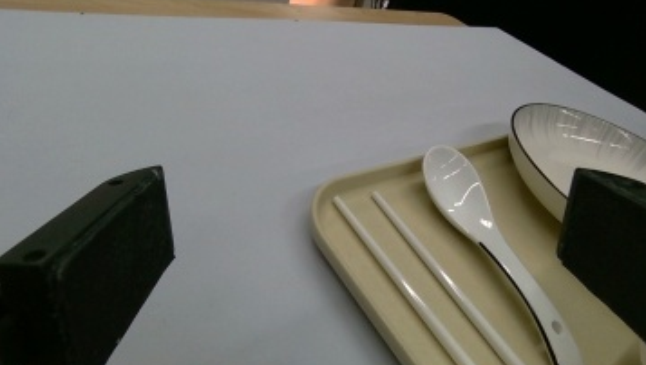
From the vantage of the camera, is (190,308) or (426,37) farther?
(426,37)

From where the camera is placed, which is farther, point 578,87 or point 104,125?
point 578,87

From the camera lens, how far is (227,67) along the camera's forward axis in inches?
11.83

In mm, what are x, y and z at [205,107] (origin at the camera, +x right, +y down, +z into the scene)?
(-76, -49, 255)

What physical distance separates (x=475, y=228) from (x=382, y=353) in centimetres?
9.2

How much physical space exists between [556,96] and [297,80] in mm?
329

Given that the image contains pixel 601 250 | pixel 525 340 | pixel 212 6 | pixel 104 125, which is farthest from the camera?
pixel 212 6

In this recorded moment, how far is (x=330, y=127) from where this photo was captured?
0.909 ft

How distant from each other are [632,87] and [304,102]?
2.918ft

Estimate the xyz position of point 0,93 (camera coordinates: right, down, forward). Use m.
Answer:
(-0.176, -0.049, 0.212)

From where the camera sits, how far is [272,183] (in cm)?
21.8

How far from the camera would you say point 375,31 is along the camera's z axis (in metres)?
0.456

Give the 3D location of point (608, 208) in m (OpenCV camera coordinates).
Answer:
(0.057, 0.005, 0.077)

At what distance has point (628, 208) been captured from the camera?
7.3 centimetres

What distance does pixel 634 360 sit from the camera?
0.194m

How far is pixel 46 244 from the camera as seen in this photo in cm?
5.7

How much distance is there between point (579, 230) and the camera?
8.5 cm

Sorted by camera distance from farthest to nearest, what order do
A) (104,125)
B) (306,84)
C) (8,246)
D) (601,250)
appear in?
(306,84) → (104,125) → (8,246) → (601,250)

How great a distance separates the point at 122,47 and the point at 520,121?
0.302 m

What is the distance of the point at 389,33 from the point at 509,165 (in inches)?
9.61

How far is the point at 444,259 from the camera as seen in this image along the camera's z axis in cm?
20.7

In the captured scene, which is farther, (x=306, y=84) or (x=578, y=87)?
(x=578, y=87)
